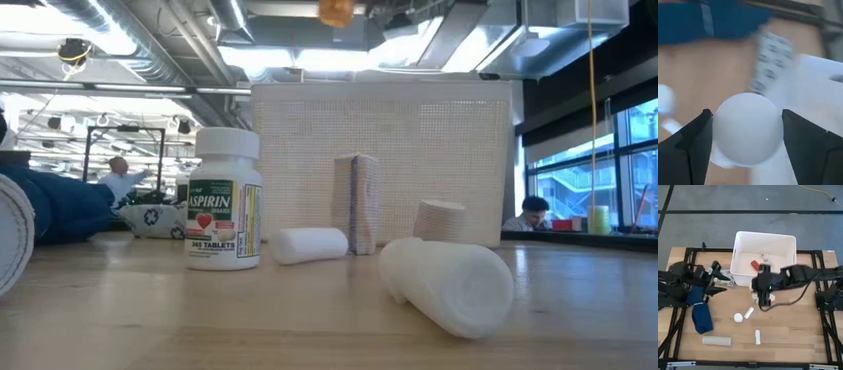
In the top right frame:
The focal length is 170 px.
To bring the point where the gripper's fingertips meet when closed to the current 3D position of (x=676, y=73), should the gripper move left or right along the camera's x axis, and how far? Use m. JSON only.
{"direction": "left", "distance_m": 0.187}

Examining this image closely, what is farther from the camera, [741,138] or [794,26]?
[794,26]

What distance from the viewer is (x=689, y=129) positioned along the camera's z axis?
0.073 meters

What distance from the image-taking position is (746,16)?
0.461 metres

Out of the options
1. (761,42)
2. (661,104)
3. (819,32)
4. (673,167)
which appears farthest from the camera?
(819,32)

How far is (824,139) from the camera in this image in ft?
0.232

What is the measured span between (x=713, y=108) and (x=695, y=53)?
166 millimetres

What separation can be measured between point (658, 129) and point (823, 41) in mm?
619

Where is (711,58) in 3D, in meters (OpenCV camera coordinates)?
(-0.113, -0.096, 0.458)

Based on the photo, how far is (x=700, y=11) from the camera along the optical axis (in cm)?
41.3

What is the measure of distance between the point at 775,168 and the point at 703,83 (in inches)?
10.98

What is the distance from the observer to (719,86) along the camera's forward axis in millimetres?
441

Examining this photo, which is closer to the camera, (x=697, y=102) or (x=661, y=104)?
(x=661, y=104)

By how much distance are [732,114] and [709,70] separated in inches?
14.50

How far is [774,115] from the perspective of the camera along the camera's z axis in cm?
10.2

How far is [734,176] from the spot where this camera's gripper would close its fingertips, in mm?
328

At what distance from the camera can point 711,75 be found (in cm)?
44.2

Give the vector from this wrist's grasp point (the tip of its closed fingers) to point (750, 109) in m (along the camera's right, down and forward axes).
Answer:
(0.006, -0.008, -0.007)

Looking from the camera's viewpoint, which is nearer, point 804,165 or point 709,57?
point 804,165

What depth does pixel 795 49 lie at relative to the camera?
1.922ft

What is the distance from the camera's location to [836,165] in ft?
0.185

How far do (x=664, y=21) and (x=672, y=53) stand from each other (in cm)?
8.0

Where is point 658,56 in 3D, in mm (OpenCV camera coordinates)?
(-244, -95, 404)

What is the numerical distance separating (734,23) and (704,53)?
0.383ft

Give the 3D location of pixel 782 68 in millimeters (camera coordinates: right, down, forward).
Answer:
(88, -69, 485)

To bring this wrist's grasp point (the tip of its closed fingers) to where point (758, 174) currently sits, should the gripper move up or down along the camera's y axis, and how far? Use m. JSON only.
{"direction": "down", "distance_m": 0.176}

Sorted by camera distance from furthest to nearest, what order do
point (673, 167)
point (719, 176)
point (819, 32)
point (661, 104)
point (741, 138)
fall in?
point (819, 32)
point (719, 176)
point (661, 104)
point (741, 138)
point (673, 167)
